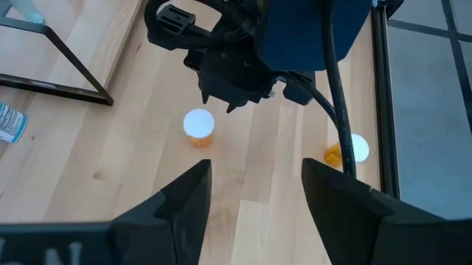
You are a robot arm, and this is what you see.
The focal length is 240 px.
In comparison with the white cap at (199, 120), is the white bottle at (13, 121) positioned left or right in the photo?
Left
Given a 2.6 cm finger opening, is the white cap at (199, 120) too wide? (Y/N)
Y
